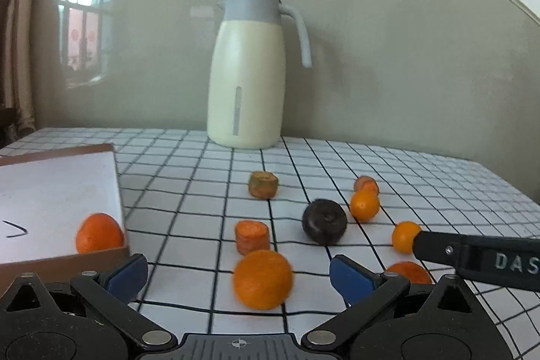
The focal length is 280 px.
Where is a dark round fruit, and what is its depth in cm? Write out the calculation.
Position in the image: (324, 218)
Edges: (305, 208), (343, 234)
Size in the image = √((343 − 305)² + (234 − 208)²) = 46 px
Real size ≈ 4.1 cm
Depth = focal length × real size ÷ size in the image = 280 × 4.1 ÷ 46 = 25.0 cm
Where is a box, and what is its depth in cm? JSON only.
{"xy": [11, 215], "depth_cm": 22.6}
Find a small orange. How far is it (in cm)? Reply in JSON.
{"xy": [365, 201], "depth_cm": 27.0}
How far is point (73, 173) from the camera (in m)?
0.300
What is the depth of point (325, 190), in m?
0.346
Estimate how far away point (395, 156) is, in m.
0.512
